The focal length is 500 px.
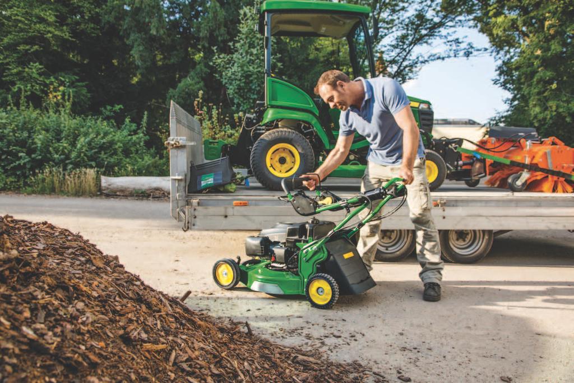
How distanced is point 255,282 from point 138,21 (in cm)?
1530

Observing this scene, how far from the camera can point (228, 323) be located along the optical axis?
360 centimetres

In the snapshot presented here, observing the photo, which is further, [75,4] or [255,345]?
[75,4]

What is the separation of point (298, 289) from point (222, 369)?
6.08 feet

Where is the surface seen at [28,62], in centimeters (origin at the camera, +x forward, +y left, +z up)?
(1680, 869, 433)

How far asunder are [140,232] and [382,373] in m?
5.18

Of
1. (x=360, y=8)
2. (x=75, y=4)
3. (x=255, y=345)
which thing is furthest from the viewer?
(x=75, y=4)

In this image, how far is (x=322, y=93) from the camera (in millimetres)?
4074

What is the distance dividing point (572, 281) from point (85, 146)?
10.3 meters

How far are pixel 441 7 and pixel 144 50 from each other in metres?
10.9

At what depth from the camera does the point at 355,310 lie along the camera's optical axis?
4094 mm

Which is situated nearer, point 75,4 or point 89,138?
point 89,138

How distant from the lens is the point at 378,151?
14.9 ft

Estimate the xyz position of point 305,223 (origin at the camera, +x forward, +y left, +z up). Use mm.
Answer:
(4359, -164, -279)

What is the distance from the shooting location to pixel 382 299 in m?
4.41

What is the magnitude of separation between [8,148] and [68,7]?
29.1 ft

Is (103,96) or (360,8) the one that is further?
(103,96)

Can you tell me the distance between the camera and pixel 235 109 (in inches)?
612

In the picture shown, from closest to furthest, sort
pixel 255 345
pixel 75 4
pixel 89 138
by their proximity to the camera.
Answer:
1. pixel 255 345
2. pixel 89 138
3. pixel 75 4

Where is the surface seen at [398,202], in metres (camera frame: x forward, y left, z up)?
(5.59, -1.24, -0.13)

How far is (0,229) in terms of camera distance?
2.37m

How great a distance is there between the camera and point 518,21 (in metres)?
13.3

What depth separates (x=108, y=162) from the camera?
12.0 m
